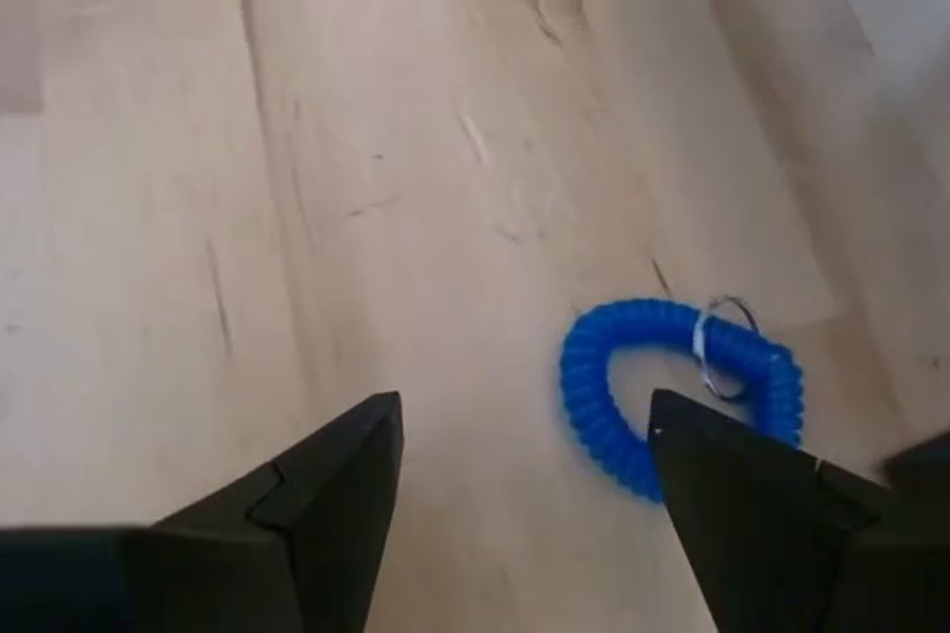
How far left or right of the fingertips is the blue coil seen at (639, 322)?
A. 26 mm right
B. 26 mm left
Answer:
A
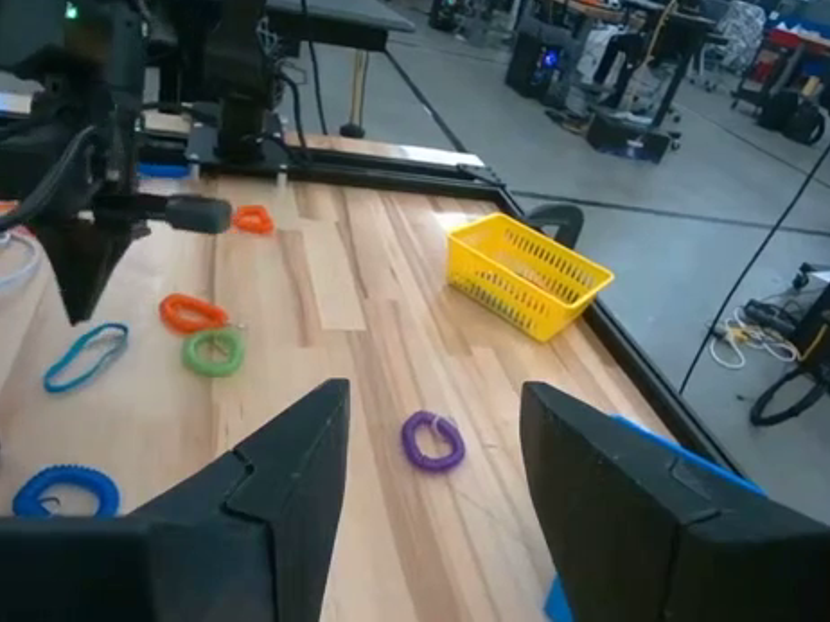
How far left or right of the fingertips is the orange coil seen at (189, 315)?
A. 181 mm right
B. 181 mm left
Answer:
B
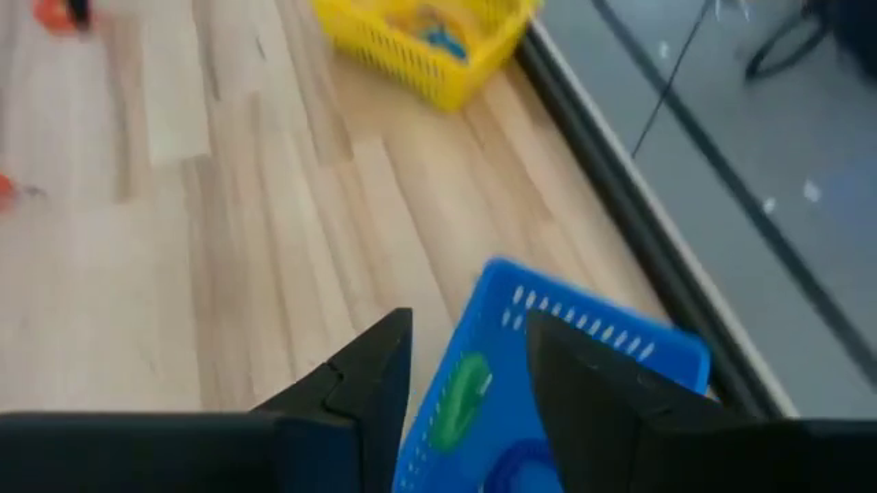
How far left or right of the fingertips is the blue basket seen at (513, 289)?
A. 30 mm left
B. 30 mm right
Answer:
B
